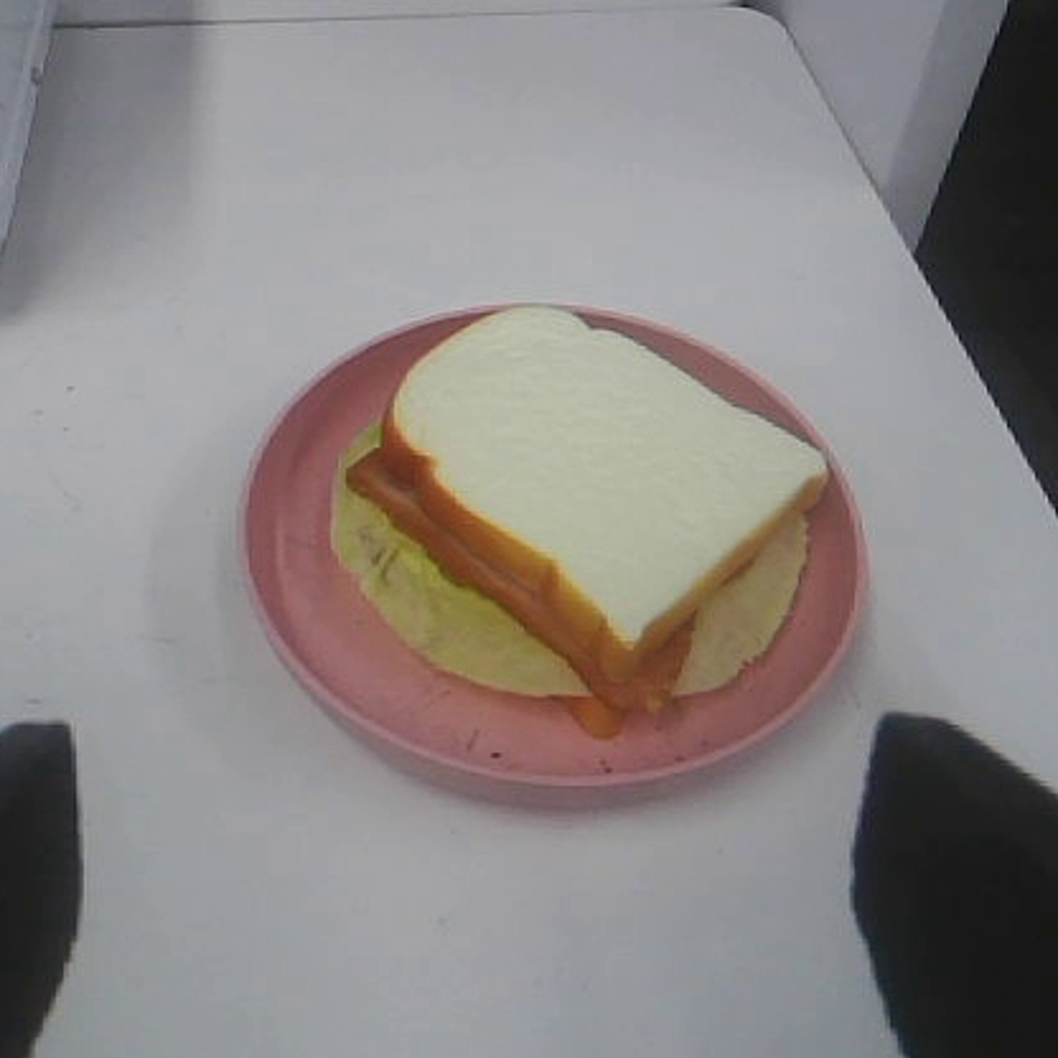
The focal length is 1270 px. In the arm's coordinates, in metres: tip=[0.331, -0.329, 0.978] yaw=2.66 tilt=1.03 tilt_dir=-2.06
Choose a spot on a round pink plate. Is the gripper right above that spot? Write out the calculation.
Round pink plate: pixel (291, 570)
Going straight down, the gripper lands: below the picture
Gap right in the picture ≈ -0.048 m
Gap up in the picture ≈ 0.193 m
Picture right, in the arm's axes = (cos(yaw), sin(yaw)) = (cos(2.66), sin(2.66)) = (-0.886, 0.463)
Picture up, in the arm's axes = (-sin(yaw), cos(yaw)) = (-0.463, -0.886)
Move = gap right × picture right + gap up × picture up = -0.048 × (-0.886, 0.463) + 0.193 × (-0.463, -0.886) = (-0.047, -0.193) m
Goal = tip + move = (0.331, -0.329) + (-0.047, -0.193) = (0.284, -0.522) m
Distance to move = √((-0.047)² + (-0.193)²) = 0.199 m
Lined up (within 0.02 m)? 0.199 ≥ 0.02, so no
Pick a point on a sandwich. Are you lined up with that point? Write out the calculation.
Sandwich: pixel (586, 504)
Going straight down, the gripper lands: below the picture
Gap right in the picture ≈ 0.047 m
Gap up in the picture ≈ 0.190 m
Picture right, in the arm's axes = (cos(yaw), sin(yaw)) = (cos(2.66), sin(2.66)) = (-0.886, 0.463)
Picture up, in the arm's axes = (-sin(yaw), cos(yaw)) = (-0.463, -0.886)
Move = gap right × picture right + gap up × picture up = 0.047 × (-0.886, 0.463) + 0.190 × (-0.463, -0.886) = (-0.130, -0.147) m
Goal = tip + move = (0.331, -0.329) + (-0.130, -0.147) = (0.201, -0.476) m
Distance to move = √((-0.130)² + (-0.147)²) = 0.196 m
Lined up (within 0.02 m)? 0.196 ≥ 0.02, so no
